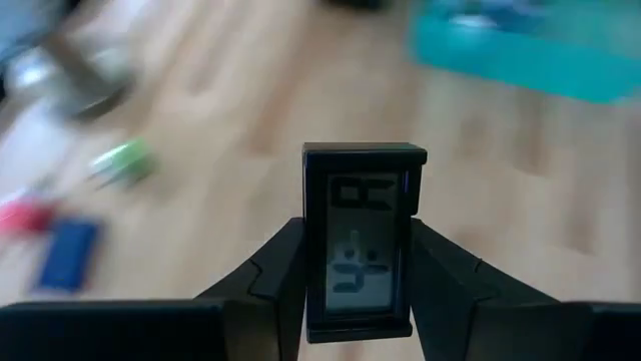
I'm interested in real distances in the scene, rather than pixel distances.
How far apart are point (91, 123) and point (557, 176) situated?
0.469 m

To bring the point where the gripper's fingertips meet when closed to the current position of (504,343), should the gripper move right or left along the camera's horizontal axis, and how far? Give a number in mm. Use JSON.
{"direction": "right", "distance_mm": 19}

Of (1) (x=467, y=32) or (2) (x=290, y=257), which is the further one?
(1) (x=467, y=32)

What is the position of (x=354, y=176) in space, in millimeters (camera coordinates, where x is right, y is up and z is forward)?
(9, 2, 92)

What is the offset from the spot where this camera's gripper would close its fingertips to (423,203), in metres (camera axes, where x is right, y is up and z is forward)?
(0.085, 0.000, 0.196)

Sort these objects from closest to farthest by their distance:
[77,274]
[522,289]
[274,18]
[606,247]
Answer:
[522,289] < [77,274] < [606,247] < [274,18]

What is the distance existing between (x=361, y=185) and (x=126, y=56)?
1.185 ft

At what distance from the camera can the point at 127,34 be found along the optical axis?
1.185 ft

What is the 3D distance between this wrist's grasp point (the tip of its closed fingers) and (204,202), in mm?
222

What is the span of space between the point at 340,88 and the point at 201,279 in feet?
0.756

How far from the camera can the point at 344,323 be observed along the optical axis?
0.099m

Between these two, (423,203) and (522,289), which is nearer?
(522,289)

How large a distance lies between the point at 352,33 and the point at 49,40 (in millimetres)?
307

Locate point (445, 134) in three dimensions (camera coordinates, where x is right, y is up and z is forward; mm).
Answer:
(126, 49, 332)

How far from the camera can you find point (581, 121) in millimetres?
343

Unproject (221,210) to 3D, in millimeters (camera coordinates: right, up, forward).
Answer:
(-92, -25, 296)

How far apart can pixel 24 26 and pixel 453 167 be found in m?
0.478

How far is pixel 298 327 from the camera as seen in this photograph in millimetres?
85

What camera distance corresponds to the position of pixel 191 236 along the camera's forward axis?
287mm

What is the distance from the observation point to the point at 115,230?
0.286 m

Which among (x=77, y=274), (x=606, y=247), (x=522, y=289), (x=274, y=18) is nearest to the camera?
(x=522, y=289)

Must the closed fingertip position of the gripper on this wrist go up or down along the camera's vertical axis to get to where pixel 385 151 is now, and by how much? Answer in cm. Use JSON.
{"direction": "up", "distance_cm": 2.8}

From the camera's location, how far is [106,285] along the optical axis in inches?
10.61

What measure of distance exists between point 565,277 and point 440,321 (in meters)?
0.290

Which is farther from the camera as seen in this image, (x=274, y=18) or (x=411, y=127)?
(x=274, y=18)

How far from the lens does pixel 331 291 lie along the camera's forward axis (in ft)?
0.320

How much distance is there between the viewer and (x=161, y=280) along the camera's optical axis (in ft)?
0.894
